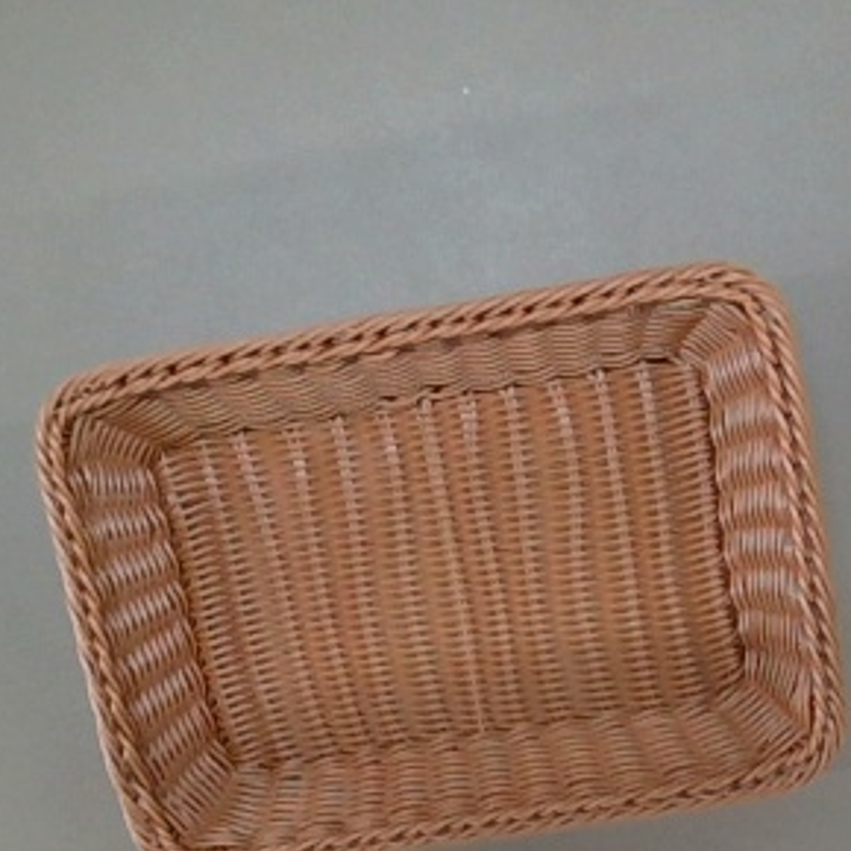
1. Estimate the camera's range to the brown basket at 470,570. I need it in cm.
58.0 cm
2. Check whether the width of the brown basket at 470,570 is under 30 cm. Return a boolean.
True
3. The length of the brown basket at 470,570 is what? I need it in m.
0.343 m
